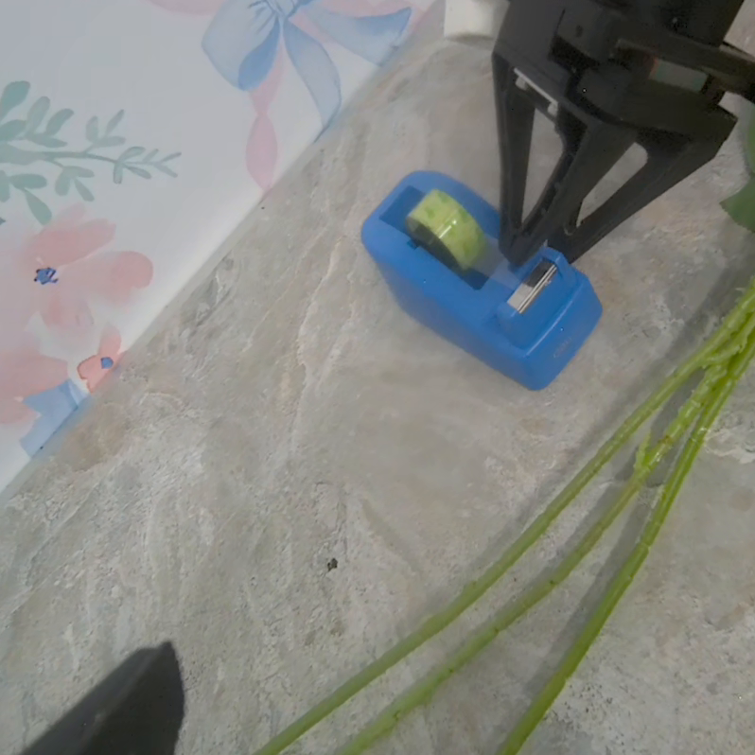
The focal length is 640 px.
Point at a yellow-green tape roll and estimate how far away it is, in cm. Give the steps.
Location: (443, 227)
Edges: (417, 205), (483, 260)
Apparent size = √((483 − 417)² + (260 − 205)²) = 86 px
Physical size ≈ 3.9 cm
Distance from the camera = focal length × physical size / apparent size = 640 × 3.9 / 86 = 29.0 cm
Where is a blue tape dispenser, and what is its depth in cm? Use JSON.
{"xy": [518, 314], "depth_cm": 26.5}
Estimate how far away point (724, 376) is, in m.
0.247
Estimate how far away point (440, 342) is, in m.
0.327
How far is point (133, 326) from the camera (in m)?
0.443
